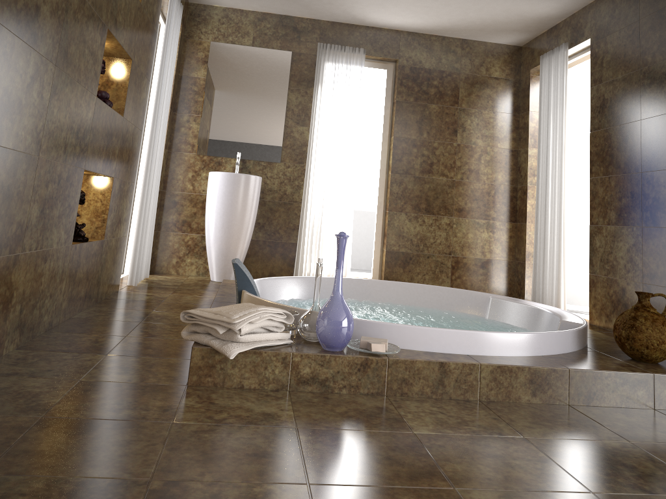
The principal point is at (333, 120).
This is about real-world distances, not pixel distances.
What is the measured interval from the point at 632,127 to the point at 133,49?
334 cm

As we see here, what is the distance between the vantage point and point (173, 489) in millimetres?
1152

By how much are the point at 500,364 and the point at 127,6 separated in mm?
2571

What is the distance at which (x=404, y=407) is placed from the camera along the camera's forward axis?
182 cm

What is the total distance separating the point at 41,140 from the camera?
2.13 metres

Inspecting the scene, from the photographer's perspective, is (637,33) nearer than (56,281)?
No

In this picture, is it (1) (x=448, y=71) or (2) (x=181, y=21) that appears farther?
(1) (x=448, y=71)

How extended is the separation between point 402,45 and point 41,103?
156 inches

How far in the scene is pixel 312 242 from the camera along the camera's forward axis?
5.07 m

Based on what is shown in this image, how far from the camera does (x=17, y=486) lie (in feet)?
3.64

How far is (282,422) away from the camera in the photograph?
159cm

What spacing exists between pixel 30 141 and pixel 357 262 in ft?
20.1

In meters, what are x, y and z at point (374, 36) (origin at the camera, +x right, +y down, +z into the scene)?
(0.41, -0.83, 5.54)

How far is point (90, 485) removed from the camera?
114 cm

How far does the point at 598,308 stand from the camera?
13.2 ft

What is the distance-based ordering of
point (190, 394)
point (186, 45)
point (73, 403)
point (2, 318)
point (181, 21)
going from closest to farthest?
point (73, 403) < point (190, 394) < point (2, 318) < point (181, 21) < point (186, 45)

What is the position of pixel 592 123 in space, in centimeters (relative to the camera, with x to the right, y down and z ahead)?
(201, 2, 435)

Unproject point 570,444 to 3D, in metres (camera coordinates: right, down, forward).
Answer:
(0.68, 0.93, 1.61)

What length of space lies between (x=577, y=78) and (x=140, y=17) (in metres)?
4.00

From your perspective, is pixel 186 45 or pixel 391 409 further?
pixel 186 45

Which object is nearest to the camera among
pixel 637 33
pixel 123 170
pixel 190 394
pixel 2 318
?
pixel 190 394

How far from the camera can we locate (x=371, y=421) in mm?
1657

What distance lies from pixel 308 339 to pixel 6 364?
1.03 metres
